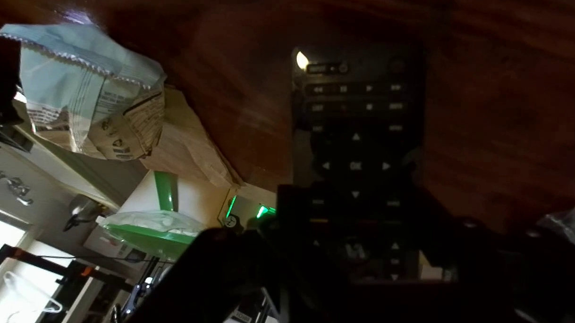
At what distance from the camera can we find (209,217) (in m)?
0.608

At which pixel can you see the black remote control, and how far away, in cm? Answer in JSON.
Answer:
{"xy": [356, 149], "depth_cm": 15.4}

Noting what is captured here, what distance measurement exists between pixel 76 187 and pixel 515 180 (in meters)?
2.345

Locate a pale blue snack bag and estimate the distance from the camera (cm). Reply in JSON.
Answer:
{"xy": [93, 92], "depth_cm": 20.1}

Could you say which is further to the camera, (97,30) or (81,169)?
(81,169)

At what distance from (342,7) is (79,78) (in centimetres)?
15.1

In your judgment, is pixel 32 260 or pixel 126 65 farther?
pixel 32 260

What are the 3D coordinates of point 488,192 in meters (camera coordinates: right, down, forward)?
(0.131, 0.020, 0.225)

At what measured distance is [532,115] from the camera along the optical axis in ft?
0.538

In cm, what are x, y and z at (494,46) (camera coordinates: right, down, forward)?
(8.6, -4.8, 14.4)

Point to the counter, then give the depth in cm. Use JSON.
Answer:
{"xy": [494, 126], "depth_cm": 17.7}

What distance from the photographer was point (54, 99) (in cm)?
20.2

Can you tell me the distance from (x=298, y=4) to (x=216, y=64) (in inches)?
3.05

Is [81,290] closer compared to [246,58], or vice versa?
[246,58]

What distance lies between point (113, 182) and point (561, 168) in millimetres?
2010

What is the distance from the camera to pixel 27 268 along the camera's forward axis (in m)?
2.147

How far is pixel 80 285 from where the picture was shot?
84.02 inches

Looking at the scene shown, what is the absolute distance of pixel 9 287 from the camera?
210.1cm

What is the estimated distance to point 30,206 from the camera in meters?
2.007

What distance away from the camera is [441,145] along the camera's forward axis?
0.204 meters
